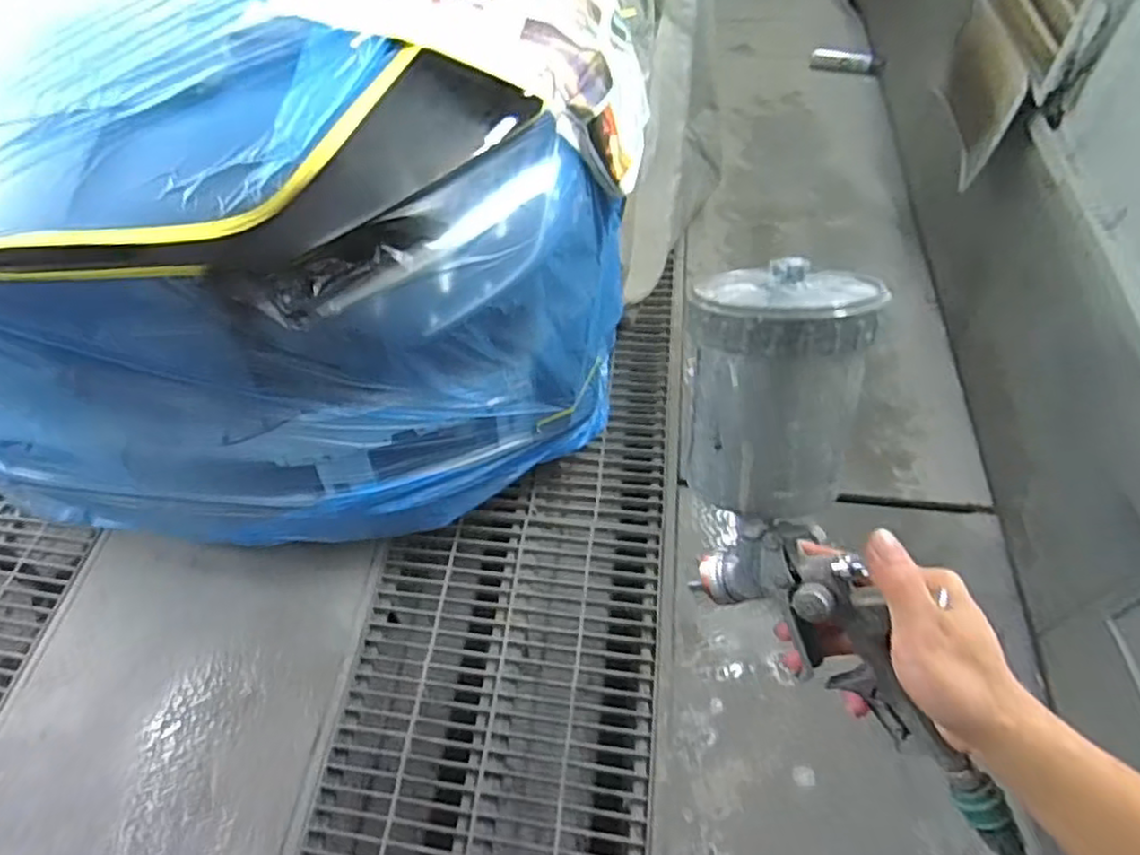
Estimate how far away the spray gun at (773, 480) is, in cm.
40.7
